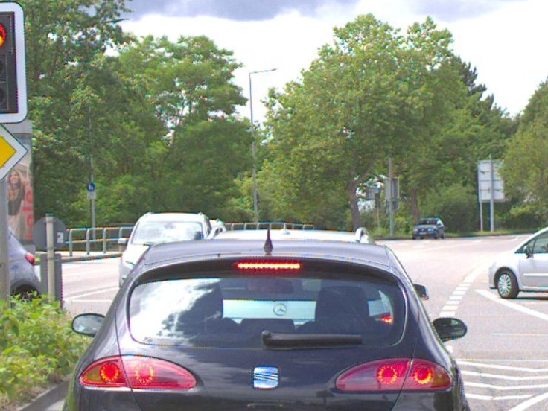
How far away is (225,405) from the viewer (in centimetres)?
1015

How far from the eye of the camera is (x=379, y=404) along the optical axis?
10.1m

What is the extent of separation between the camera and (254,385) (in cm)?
1017

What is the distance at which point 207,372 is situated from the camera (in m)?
10.3

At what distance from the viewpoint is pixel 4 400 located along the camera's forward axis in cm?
1703

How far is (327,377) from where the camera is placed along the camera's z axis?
10.2m
